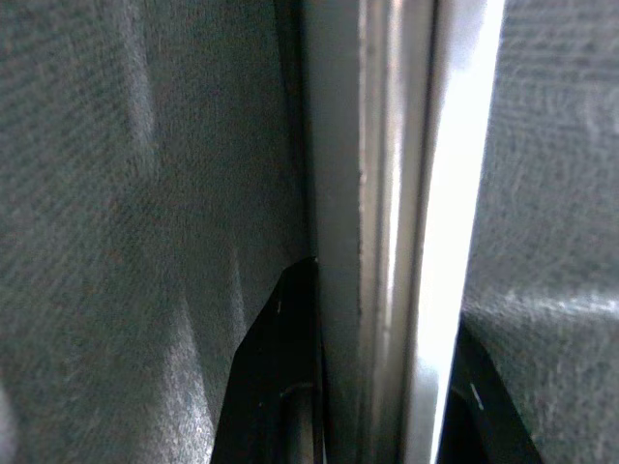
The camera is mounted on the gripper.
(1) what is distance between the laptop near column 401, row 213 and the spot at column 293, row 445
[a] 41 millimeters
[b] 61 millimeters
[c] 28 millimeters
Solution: a
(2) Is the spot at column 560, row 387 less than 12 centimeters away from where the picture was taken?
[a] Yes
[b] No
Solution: a
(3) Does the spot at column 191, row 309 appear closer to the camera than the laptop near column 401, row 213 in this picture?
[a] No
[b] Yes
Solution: a
